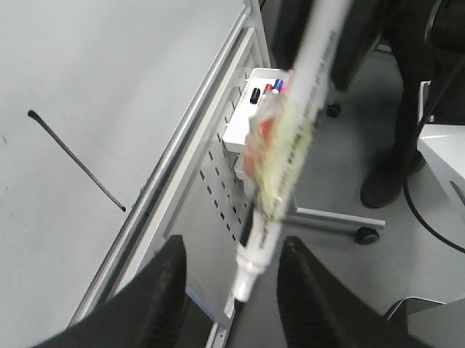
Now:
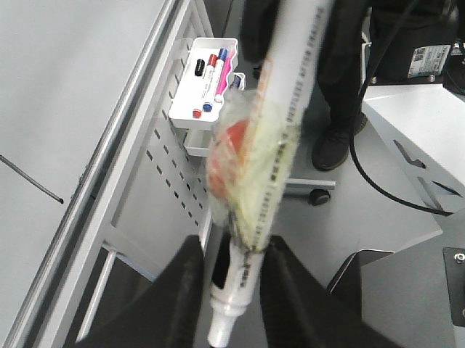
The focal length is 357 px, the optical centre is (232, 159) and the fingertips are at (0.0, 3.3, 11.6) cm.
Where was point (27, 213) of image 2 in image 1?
[94, 216]
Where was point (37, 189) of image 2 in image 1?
[104, 194]
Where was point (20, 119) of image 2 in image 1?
[97, 129]
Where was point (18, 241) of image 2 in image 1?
[84, 241]
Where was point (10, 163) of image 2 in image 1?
[84, 167]
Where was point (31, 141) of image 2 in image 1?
[105, 149]
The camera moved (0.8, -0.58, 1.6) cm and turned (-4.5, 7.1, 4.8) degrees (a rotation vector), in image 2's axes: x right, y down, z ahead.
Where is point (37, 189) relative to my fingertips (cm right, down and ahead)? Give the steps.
Match in image 1: (104, 194)
Lens distortion: small
Corrected for the turn = (104, 194) rotated by (4.5, -7.1, -4.8) degrees = (55, 180)
Shift in x = 55 - 37 = 18 px
Pixels from centre = 55 - 232 = -177 px
Depth = (focal length * move right - pixels from centre * move ahead) / shift = (357 * 0.8 - (-177) * 1.6) / 18 = (285.6 - (-283.2)) / 18 = 568.8 / 18 = 31.6 cm
Right of the camera ≈ -17.1 cm
Down from the camera ≈ 2.6 cm
Offset = (right, down, depth) - fingertips = (-17.1, 2.6, 31.6) - (0.0, 3.3, 11.6) = (-17.1, -0.7, 20.0) cm
Would the fingertips close on that exact spot? no
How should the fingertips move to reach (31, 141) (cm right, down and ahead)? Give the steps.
Match in image 1: (105, 149)
Lens distortion: small, but there's too little parallax to triangulate reliably
Depth by eye ≈ 31.4 cm
Right of the camera ≈ -17.5 cm
Down from the camera ≈ -1.6 cm
Offset = (right, down, depth) - fingertips = (-17.5, -1.6, 31.4) - (0.0, 3.3, 11.6) = (-17.5, -4.9, 19.8) cm
Would the fingertips close on that exact spot? no
